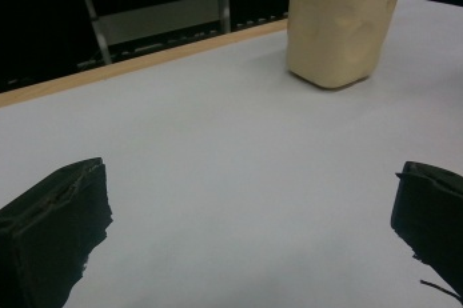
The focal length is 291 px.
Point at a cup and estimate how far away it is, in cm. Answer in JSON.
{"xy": [337, 40], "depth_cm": 27.4}
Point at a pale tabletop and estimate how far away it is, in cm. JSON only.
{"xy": [227, 200], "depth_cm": 20.7}
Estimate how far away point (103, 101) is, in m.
0.326
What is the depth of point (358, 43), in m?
0.281
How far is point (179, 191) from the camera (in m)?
0.216
